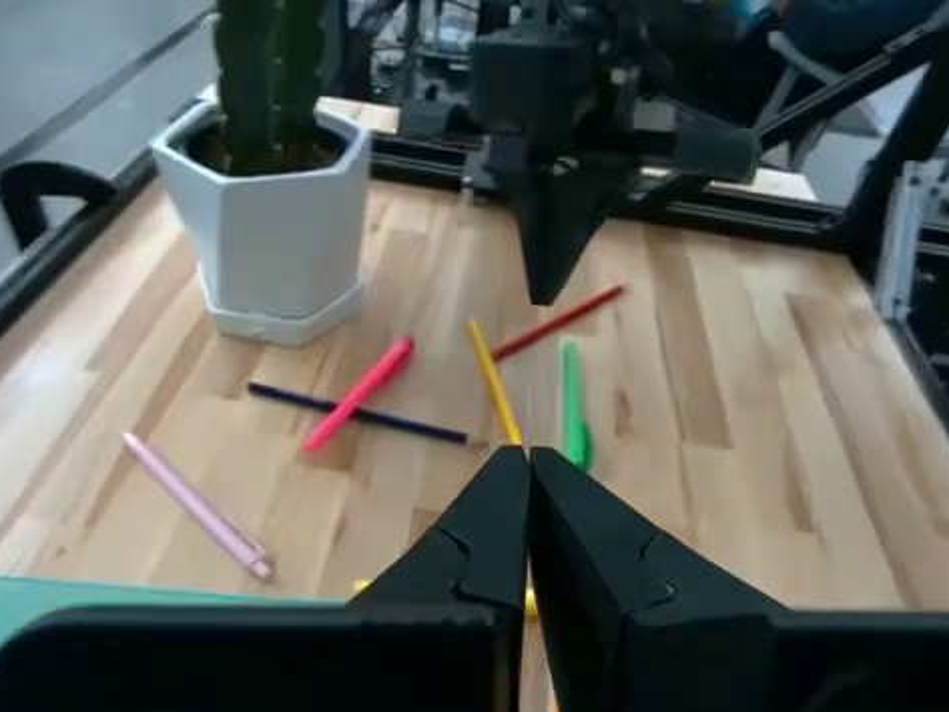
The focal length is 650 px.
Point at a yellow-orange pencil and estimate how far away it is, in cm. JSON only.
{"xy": [476, 331], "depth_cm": 53.2}
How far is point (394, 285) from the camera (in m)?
0.570
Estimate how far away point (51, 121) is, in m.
2.518
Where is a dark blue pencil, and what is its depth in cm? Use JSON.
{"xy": [261, 390], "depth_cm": 45.9}
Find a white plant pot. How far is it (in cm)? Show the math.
Pixel: (275, 223)
Endpoints: (181, 219), (361, 229)
Size in pixels = sqrt((361 - 181)**2 + (229 - 219)**2) = 180 px
Physical size ~ 12.5 cm
Depth = focal length * physical size / size in pixels = 650 * 12.5 / 180 = 45.1 cm
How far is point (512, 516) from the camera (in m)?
0.078
